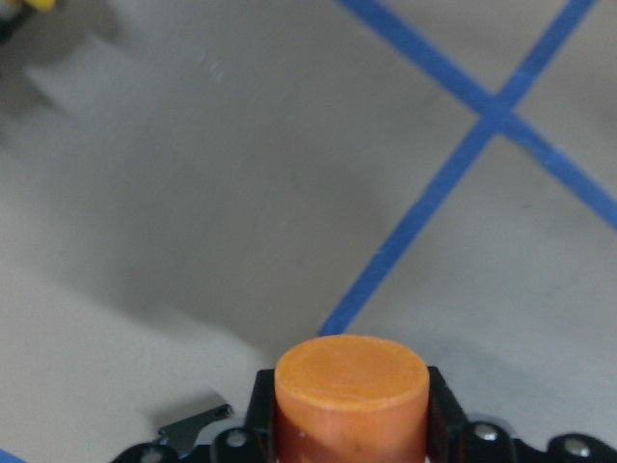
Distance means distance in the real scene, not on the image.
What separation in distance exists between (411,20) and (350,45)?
0.026 metres

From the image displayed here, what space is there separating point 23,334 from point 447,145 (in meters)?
0.194

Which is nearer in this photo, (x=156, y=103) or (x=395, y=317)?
(x=156, y=103)

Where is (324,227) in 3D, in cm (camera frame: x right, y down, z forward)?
(0.6, -0.3, 18.9)

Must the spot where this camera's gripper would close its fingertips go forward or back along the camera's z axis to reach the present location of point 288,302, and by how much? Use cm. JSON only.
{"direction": "forward", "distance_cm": 3.3}

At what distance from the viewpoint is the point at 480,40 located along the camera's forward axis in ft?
0.591

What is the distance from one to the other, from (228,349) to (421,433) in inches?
3.76

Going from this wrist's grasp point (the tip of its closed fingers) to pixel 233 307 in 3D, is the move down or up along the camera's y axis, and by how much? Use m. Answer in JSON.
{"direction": "up", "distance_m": 0.026}

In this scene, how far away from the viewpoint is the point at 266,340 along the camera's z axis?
0.643 ft

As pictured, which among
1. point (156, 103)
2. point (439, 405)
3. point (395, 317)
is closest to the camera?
point (439, 405)

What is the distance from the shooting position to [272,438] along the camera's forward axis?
0.414ft

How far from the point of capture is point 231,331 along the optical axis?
194 mm

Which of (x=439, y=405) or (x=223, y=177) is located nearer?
(x=439, y=405)

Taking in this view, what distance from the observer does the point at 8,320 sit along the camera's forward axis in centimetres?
18.5

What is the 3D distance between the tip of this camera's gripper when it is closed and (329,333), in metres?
0.040

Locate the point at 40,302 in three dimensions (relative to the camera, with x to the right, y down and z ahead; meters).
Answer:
(-0.112, 0.029, 0.185)

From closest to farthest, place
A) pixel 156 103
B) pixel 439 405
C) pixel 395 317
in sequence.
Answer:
pixel 439 405
pixel 156 103
pixel 395 317

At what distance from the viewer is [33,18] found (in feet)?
0.542

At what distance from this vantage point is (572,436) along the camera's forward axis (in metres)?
0.104

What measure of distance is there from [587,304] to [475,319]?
2.10 inches

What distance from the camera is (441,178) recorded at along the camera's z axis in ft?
0.621

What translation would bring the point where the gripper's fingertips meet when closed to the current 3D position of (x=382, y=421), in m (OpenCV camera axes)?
(0.006, -0.008, -0.043)

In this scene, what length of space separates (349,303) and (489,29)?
0.415 feet

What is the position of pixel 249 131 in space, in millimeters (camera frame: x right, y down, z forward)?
(-25, -41, 179)

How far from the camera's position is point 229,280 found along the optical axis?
0.190m

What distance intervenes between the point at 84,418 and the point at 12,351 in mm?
42

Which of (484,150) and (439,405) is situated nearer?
(439,405)
